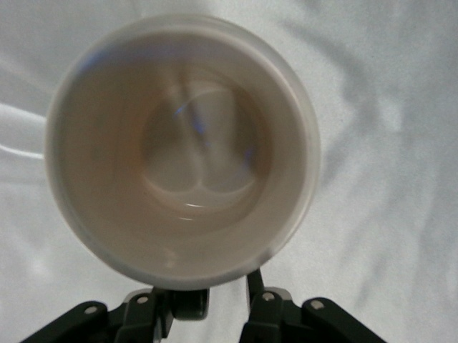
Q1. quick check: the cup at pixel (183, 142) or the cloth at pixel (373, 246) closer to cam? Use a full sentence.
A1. Of the cup at pixel (183, 142) and the cloth at pixel (373, 246), the shallower in depth is the cup.

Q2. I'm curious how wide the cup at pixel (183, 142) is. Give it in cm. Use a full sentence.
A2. The real-world width of the cup at pixel (183, 142) is close to 10 centimetres.

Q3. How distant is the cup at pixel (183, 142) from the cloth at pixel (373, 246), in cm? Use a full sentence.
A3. Measured in 3D, the distance from the cloth at pixel (373, 246) to the cup at pixel (183, 142) is 15 centimetres.

